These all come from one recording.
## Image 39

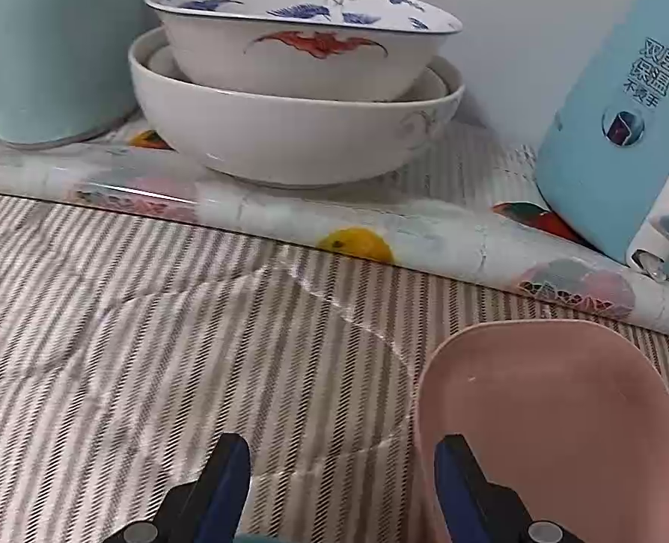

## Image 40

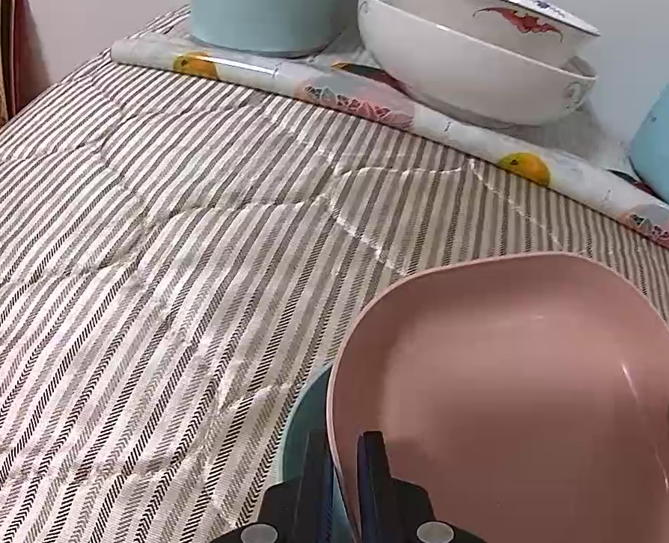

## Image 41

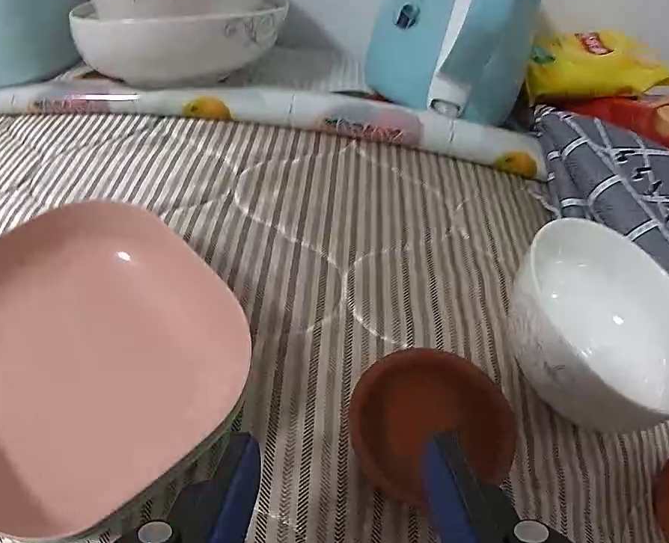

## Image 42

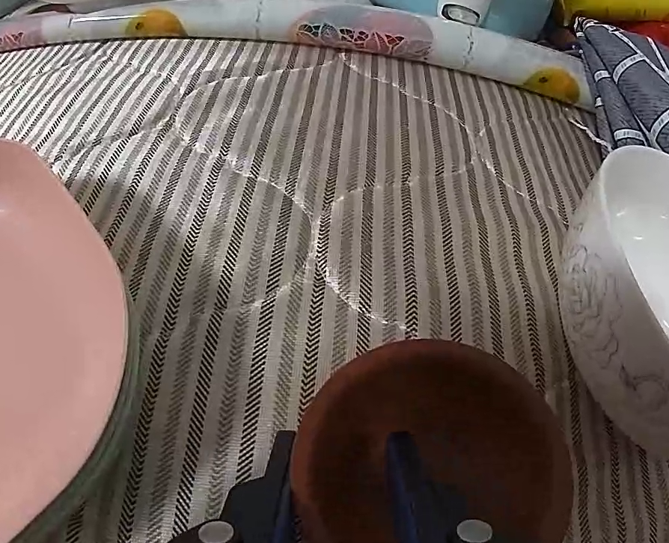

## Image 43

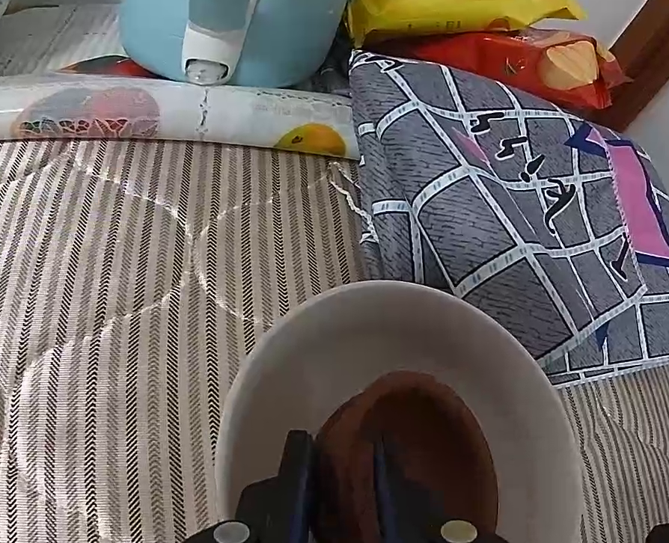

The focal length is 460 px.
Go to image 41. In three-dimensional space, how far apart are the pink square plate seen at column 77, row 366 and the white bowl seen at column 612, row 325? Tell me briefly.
29 cm
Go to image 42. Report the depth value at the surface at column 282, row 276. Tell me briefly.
About 16 cm.
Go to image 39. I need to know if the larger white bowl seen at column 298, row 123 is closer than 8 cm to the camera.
nope
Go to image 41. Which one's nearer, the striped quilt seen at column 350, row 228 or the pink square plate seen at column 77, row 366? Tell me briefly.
I'd say the pink square plate.
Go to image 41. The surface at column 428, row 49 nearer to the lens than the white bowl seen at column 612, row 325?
nope
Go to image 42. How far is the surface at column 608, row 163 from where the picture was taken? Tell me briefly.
Estimated at 13 cm.
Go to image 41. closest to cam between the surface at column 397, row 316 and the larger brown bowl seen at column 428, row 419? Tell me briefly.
The larger brown bowl seen at column 428, row 419 is nearer.
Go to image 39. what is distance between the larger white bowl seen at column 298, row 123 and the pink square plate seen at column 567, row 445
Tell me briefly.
About 19 cm apart.
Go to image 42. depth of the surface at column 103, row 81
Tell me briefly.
I'd say 22 cm.
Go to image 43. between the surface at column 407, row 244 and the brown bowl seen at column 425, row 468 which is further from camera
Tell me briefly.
The surface at column 407, row 244 is the more distant one.
